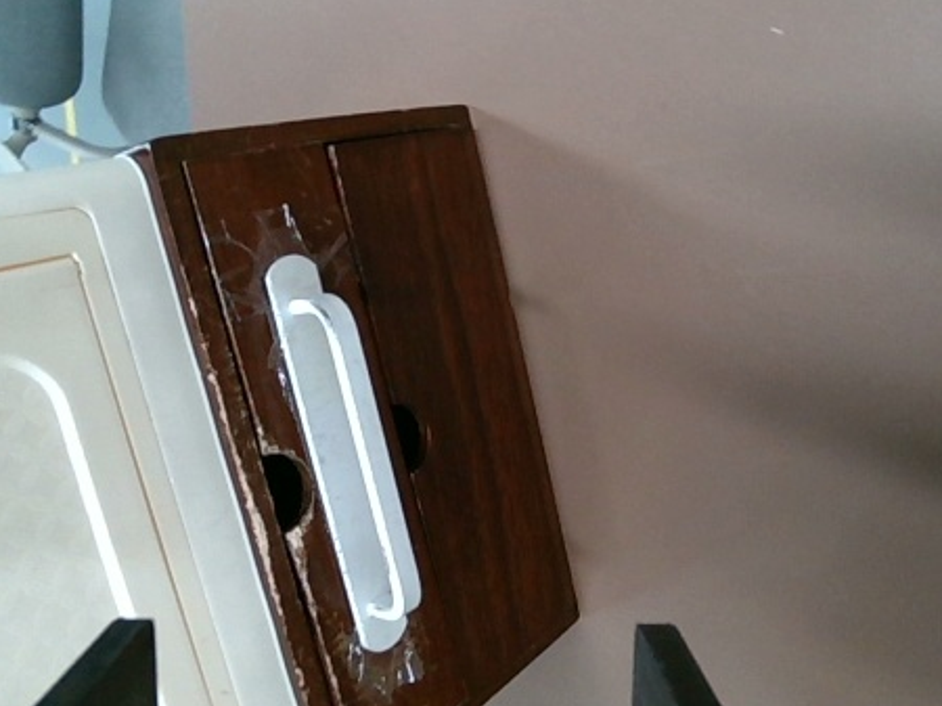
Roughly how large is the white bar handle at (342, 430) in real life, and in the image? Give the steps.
Real size ≈ 20.7 cm
Endpoints: (299, 257), (395, 641)
Apparent size = √((395 - 299)² + (641 - 257)²) = 396 px
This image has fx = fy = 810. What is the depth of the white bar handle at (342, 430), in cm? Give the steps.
Distance = focal length · real size / apparent size = 810 · 20.7 / 396 = 42.3 cm
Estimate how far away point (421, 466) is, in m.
0.457
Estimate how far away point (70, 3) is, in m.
1.485
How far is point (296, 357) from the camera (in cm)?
39.5
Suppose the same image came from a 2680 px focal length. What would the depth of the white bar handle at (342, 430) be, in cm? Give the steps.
Distance = focal length · real size / apparent size = 2680 · 20.7 / 396 = 140.1 cm
